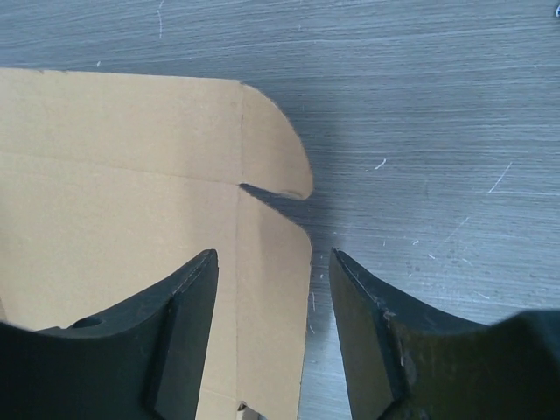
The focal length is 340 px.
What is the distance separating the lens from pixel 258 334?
0.33 m

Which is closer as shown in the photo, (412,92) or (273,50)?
(412,92)

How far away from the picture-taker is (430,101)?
28.2cm

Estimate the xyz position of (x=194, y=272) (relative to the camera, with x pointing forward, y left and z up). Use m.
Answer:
(0.114, 0.027, -0.019)

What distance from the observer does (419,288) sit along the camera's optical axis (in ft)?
0.95

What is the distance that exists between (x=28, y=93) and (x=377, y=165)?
0.39 m

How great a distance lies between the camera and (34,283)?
0.40 meters

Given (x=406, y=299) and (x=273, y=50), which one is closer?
(x=406, y=299)

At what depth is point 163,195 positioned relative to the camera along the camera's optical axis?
0.35 metres

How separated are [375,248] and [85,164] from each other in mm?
314

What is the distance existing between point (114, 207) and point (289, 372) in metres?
0.24

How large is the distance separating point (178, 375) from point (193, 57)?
0.32 m

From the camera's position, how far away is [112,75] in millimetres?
362

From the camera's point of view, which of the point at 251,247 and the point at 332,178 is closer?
the point at 332,178

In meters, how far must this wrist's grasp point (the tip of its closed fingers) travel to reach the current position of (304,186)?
0.17

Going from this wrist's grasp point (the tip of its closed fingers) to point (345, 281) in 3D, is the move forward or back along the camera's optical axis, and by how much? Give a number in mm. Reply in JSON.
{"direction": "back", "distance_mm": 36}

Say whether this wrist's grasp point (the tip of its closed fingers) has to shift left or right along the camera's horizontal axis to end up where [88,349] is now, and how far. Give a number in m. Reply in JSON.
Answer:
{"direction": "left", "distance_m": 0.025}

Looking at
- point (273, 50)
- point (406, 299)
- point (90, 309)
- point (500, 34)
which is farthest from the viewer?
point (90, 309)

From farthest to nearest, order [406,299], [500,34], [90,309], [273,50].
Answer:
[90,309] > [273,50] > [500,34] > [406,299]

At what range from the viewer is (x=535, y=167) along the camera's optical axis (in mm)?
264

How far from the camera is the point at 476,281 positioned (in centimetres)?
27.8

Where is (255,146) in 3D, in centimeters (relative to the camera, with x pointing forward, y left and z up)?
(32.4, 1.9, 6.3)

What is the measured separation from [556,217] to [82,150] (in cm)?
44.6

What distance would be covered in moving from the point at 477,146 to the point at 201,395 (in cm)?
34.6

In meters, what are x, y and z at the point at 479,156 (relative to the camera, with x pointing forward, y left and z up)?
(0.274, -0.164, 0.046)

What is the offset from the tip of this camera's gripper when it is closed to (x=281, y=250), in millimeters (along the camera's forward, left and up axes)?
(172, -8, -16)

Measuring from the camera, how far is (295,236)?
1.041 feet
